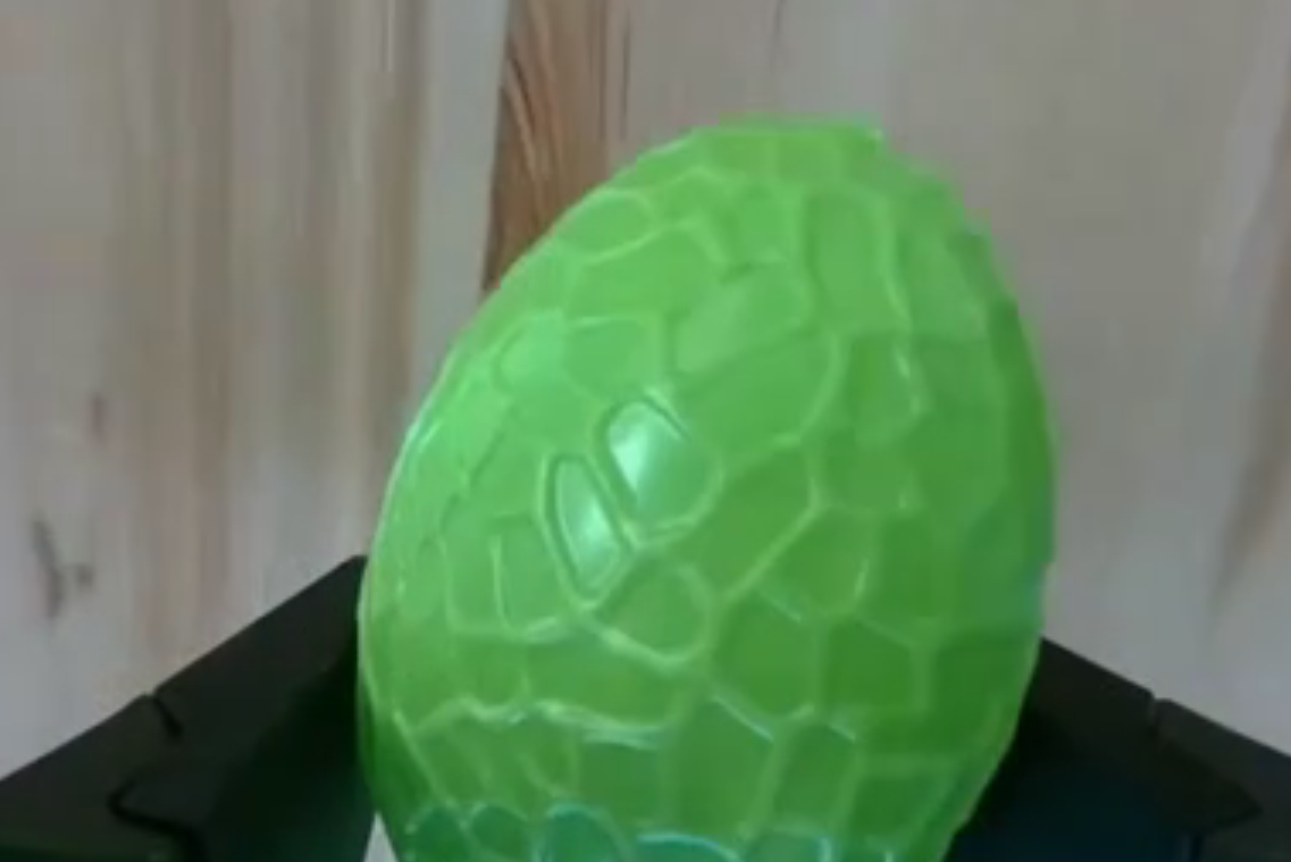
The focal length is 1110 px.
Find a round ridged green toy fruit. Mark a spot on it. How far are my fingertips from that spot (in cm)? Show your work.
Where the fingertips would meet: pixel (638, 615), depth ≈ 11.0 cm
Round ridged green toy fruit: pixel (713, 550), depth ≈ 6.6 cm
Ahead = object depth - fingertip depth = 6.6 - 11.0 = -4.4 cm
Right of the fingertips ≈ 0.0 cm
Down from the fingertips ≈ -1.1 cm
Distance = √(ahead² + right² + down²) = √((-4.4)² + 0.0² + (-1.1)²) = 4.5 cm
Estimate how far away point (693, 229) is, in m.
0.073
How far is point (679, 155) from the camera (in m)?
0.079
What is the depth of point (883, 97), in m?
0.128
